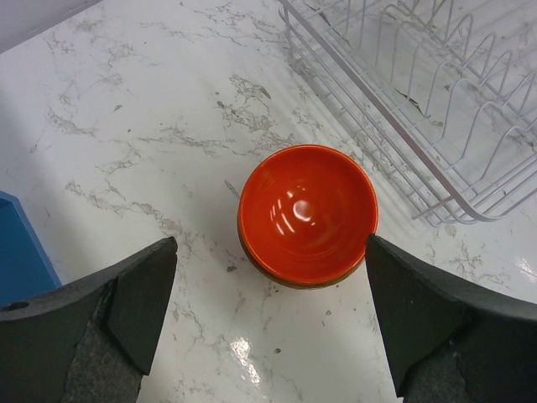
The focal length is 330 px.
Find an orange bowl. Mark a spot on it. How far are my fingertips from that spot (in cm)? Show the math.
Where the fingertips would meet: pixel (269, 243), depth ≈ 14.9 cm
Orange bowl: pixel (308, 207), depth ≈ 28.8 cm
Forward = object depth - fingertip depth = 28.8 - 14.9 = 13.9 cm
Right of the fingertips ≈ 3.2 cm
Down from the fingertips ≈ -1.4 cm
Total distance = √(forward² + right² + down²) = √(13.9² + 3.2² + (-1.4)²) = 14.3 cm
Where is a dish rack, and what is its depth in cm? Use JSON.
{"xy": [428, 81], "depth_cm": 41.8}
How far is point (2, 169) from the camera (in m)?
0.388
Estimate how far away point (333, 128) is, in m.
0.400
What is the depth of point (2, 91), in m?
0.421
